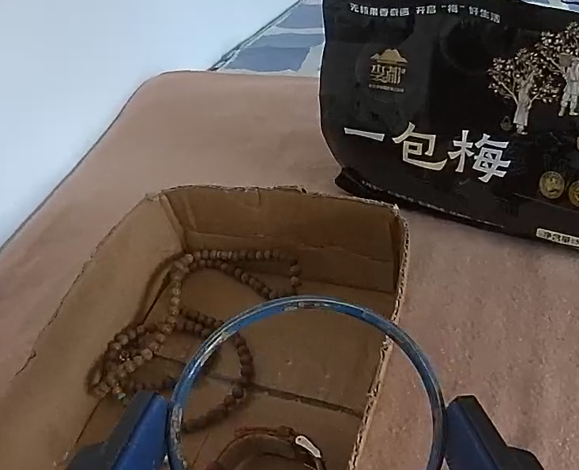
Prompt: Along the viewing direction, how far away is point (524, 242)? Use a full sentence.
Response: Point (524, 242) appears at a camera distance of 0.293 m.

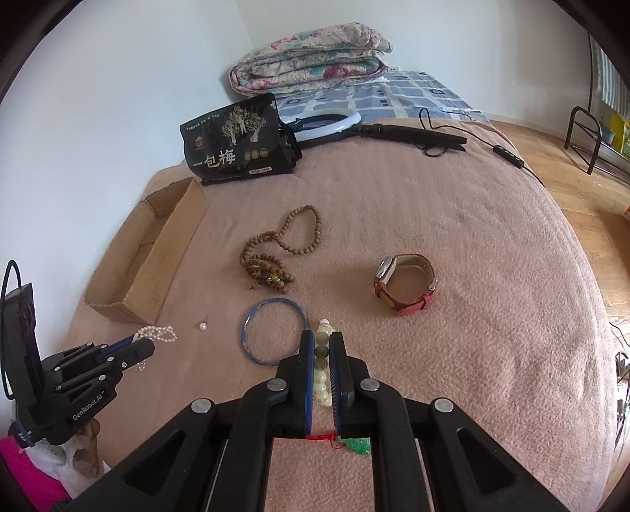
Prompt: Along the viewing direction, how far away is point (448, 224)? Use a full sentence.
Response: Point (448, 224) appears at a camera distance of 0.254 m.

